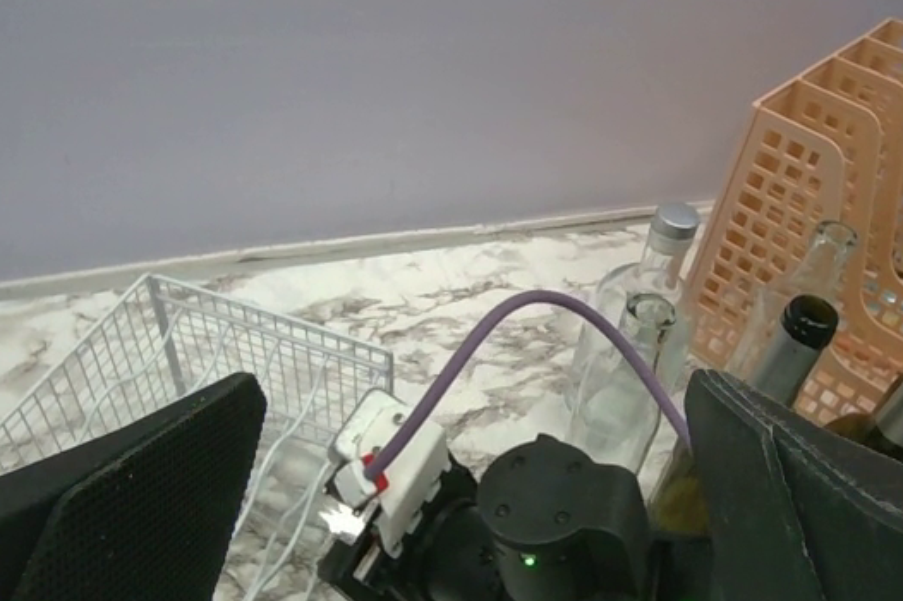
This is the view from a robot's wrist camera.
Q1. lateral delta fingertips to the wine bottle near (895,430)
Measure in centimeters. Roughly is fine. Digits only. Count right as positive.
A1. +23

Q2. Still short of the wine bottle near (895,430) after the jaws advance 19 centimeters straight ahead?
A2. No.

